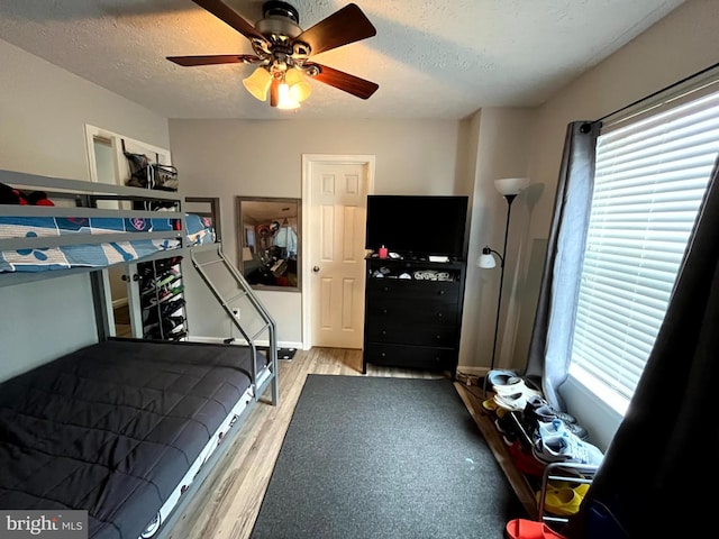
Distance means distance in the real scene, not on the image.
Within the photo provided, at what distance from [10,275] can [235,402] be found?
41.8 inches

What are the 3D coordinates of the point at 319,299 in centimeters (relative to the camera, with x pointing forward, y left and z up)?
(314, 44, -33)

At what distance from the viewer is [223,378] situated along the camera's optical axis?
1633mm

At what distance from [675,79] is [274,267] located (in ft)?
9.98

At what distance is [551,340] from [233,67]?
2.71 m

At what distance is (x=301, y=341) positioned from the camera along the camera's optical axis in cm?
316

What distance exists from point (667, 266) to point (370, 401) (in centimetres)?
198

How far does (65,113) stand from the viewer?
6.42ft

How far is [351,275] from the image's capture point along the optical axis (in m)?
3.07

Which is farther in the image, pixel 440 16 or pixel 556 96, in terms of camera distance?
pixel 556 96

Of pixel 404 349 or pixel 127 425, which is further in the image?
pixel 404 349

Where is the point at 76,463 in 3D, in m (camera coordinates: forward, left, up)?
(1.04, 1.03, -0.71)

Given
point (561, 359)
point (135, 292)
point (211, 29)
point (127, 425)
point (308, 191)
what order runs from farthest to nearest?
point (308, 191)
point (135, 292)
point (561, 359)
point (211, 29)
point (127, 425)

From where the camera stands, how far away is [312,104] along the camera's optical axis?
2398 mm

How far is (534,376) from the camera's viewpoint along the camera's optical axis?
198 cm

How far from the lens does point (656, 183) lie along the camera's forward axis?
4.35ft

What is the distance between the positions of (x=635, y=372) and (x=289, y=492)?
1.86 meters

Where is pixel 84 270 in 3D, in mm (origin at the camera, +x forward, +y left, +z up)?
(1263, 1222, -2)

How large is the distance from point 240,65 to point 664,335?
2.55 metres

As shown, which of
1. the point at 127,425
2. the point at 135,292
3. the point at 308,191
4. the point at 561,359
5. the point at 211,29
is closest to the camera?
the point at 127,425

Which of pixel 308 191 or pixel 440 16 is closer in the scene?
pixel 440 16

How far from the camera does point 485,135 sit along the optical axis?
2.43 metres

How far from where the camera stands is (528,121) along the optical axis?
2396 millimetres
